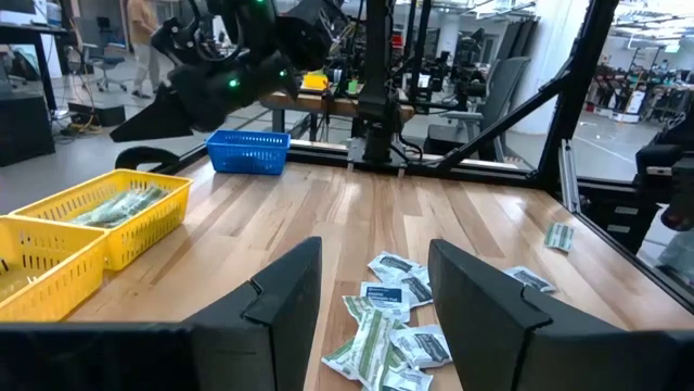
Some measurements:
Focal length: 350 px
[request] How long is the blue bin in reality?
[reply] 0.140 m
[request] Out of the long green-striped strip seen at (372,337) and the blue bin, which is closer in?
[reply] the long green-striped strip
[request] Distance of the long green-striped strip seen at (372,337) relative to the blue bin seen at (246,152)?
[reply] 0.457 m
